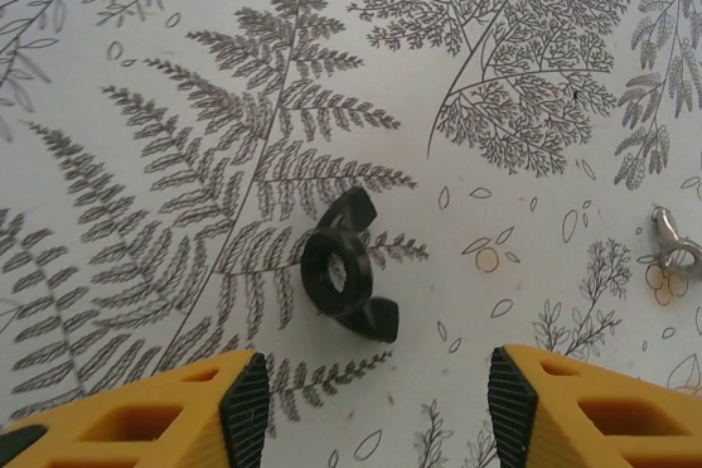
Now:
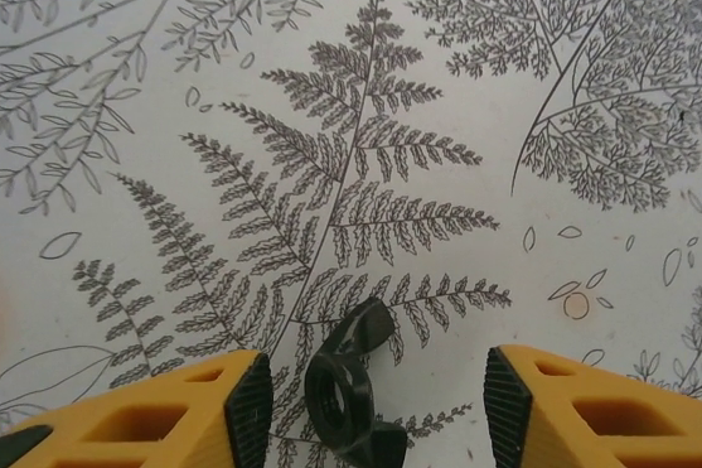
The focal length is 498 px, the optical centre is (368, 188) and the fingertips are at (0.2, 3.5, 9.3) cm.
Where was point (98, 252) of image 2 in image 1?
[6, 201]
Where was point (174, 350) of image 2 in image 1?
[89, 301]
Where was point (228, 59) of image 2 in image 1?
[153, 18]
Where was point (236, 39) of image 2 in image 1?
out of view
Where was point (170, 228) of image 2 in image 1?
[88, 179]
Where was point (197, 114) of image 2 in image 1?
[119, 67]
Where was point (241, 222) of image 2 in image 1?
[163, 175]
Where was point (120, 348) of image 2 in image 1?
[28, 300]
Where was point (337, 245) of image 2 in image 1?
[261, 199]
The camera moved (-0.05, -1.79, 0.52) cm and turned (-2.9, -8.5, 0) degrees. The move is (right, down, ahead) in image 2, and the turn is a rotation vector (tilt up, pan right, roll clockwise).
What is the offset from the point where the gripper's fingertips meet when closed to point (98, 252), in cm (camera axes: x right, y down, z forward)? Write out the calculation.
Same point in image 1: (6, 201)
Lens distortion: small
Corrected for the turn = (6, 201) rotated by (2.9, 8.5, 0) degrees = (109, 176)
Shift in y = 176 - 252 = -76 px
Pixels from centre = 176 - 188 = -12 px
Depth = (focal length * move down - pixels from centre * move ahead) / shift = (498 * (-1.79) - (-12) * 0.52) / (-76) = (-891.42 - (-6.24)) / (-76) = -885.18 / (-76) = 11.6 cm
Right of the camera = (x - centre x) * depth / focal length = (98 - 368) * 11.6 / 498 = -6.3 cm
Down from the camera = (y - centre y) * depth / focal length = (252 - 188) * 11.6 / 498 = 1.5 cm
Offset = (right, down, depth) - fingertips = (-6.3, 1.5, 11.6) - (0.2, 3.5, 9.3) = (-6.5, -2.0, 2.3) cm
Between the fingers? no
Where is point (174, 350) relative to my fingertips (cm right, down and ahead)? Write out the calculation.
Same point in image 1: (89, 301)
Lens distortion: small
Corrected for the turn = (89, 301) rotated by (2.9, 8.5, 0) degrees = (181, 268)
Shift in y = 268 - 350 = -82 px
Pixels from centre = 268 - 188 = 80 px
Depth = (focal length * move down - pixels from centre * move ahead) / shift = (498 * (-1.79) - 80 * 0.52) / (-82) = (-891.42 - 41.6) / (-82) = -933.02 / (-82) = 11.4 cm
Right of the camera = (x - centre x) * depth / focal length = (174 - 368) * 11.4 / 498 = -4.4 cm
Down from the camera = (y - centre y) * depth / focal length = (350 - 188) * 11.4 / 498 = 3.7 cm
Offset = (right, down, depth) - fingertips = (-4.4, 3.7, 11.4) - (0.2, 3.5, 9.3) = (-4.6, 0.2, 2.1) cm
Between the fingers? no
